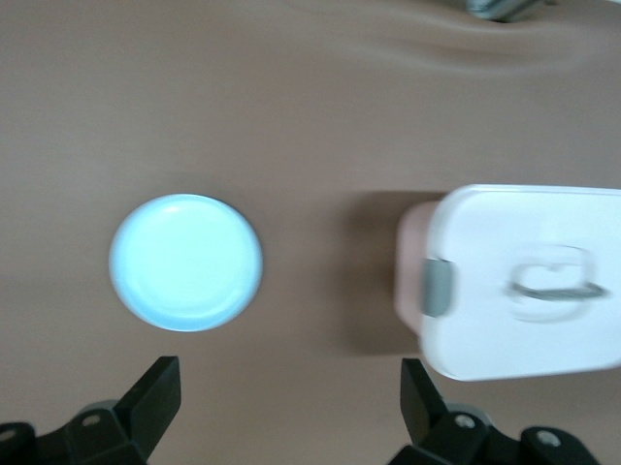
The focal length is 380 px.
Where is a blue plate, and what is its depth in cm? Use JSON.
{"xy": [186, 263], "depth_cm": 50.6}
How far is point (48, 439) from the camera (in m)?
0.104
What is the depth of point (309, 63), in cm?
51.4
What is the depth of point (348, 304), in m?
0.569
